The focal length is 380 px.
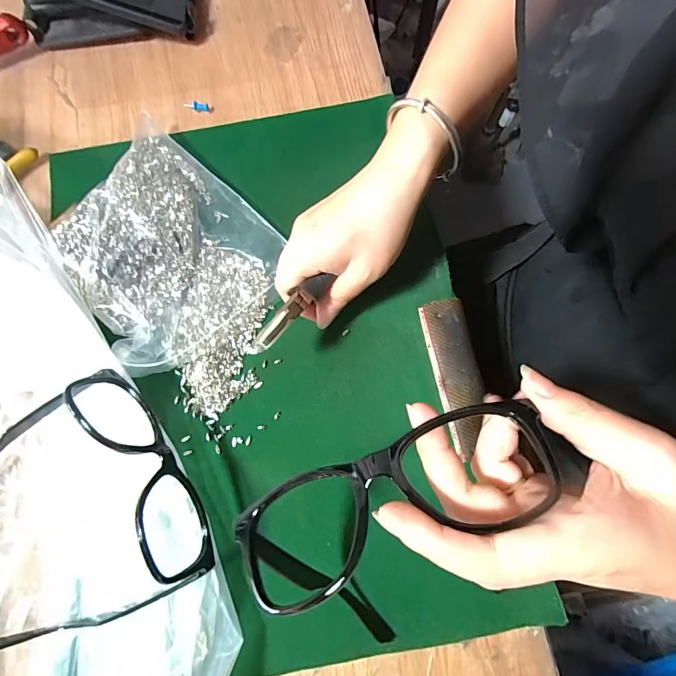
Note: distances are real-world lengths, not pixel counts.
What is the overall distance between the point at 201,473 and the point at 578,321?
12.44 inches

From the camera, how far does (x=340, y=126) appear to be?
1.119 feet

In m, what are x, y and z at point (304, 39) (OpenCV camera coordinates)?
(-0.032, -0.286, 0.363)

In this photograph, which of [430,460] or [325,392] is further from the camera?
[325,392]

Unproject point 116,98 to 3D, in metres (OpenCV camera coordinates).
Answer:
(-0.207, -0.223, 0.353)

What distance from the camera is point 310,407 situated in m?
0.28

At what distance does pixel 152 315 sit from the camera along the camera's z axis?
0.943 ft

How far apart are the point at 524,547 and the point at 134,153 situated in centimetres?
37.3

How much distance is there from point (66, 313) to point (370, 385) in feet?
0.73

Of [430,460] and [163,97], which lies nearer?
[430,460]

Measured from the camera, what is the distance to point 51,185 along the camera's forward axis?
0.34 meters

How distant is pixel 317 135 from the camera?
1.110ft

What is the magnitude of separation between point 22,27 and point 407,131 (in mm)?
375

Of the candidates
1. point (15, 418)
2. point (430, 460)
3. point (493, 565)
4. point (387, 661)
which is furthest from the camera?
point (15, 418)

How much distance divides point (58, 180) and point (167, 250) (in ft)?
0.47

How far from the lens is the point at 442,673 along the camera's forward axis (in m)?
0.24

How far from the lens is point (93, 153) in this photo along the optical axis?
1.107 ft

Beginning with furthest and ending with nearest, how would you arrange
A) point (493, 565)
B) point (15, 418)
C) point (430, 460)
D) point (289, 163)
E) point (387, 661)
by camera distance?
point (289, 163) > point (15, 418) > point (387, 661) > point (430, 460) > point (493, 565)

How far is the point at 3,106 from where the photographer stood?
351 mm

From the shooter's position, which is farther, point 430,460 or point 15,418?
point 15,418

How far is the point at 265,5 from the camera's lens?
37.4cm

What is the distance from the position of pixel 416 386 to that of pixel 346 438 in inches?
2.58

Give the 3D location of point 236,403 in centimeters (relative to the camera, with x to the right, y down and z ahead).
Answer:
(-7.6, 4.9, 28.3)
